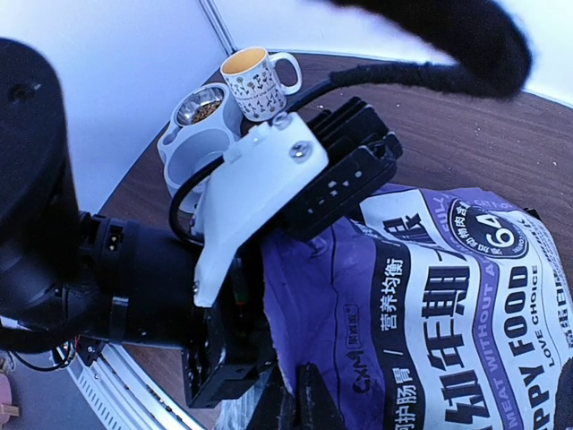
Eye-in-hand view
Could you estimate how far point x=548, y=295 is from the camera in centimeters? Format: JSON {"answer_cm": 14}
the depth at point x=435, y=287 in centimeters? Format: JSON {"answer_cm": 13}
Point x=200, y=29 — depth in centimeters? Format: JSON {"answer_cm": 70}
